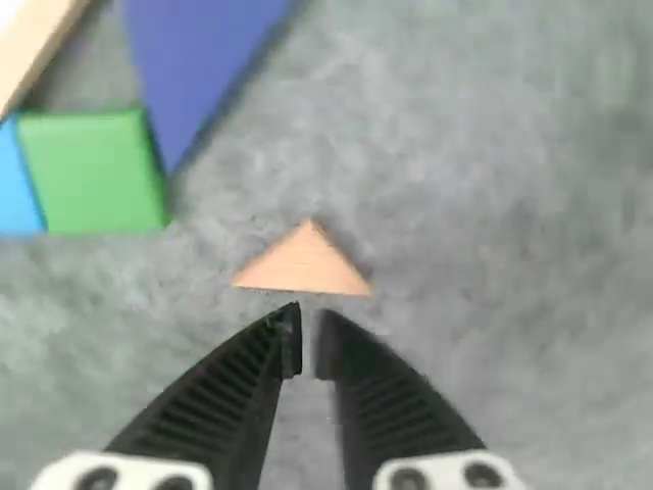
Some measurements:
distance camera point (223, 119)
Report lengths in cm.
I'd estimate 14.0 cm.
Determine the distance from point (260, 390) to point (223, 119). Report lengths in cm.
Best guess: 8.4 cm.
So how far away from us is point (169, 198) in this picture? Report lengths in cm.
About 14.9 cm from the camera.
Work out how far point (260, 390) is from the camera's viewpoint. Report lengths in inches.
Depth: 3.8 in.
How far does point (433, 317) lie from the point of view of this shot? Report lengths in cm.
About 17.3 cm.
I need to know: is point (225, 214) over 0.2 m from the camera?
No.
